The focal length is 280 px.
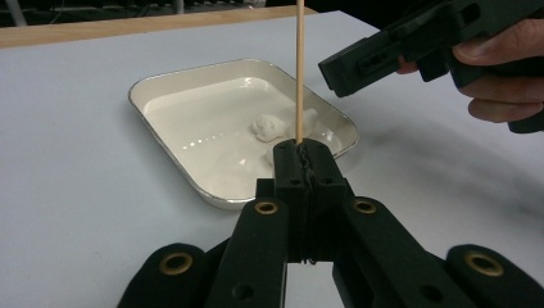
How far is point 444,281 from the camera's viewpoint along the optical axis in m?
0.049

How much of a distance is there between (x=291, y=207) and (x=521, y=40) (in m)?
0.157

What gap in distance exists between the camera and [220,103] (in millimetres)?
258

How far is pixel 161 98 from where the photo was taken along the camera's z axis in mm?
246

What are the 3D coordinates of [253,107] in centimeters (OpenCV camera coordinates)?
(-1.8, -4.5, 26.4)

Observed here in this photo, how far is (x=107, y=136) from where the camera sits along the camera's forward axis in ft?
0.676

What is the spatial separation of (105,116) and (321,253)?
212 mm

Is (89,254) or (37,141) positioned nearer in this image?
(89,254)

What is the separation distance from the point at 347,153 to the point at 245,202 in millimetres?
116

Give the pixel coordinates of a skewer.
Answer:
(298, 71)

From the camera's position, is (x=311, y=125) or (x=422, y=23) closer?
(x=422, y=23)

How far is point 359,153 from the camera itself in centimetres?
24.7

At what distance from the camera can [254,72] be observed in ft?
0.981

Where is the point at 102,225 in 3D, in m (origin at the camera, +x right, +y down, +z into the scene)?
(-0.097, 0.040, 0.157)

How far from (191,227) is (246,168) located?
0.060 m

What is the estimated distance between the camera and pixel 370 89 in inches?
13.30

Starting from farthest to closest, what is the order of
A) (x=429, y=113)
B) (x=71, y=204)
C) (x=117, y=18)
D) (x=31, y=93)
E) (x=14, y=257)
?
1. (x=117, y=18)
2. (x=429, y=113)
3. (x=31, y=93)
4. (x=71, y=204)
5. (x=14, y=257)

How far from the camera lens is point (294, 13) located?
522mm
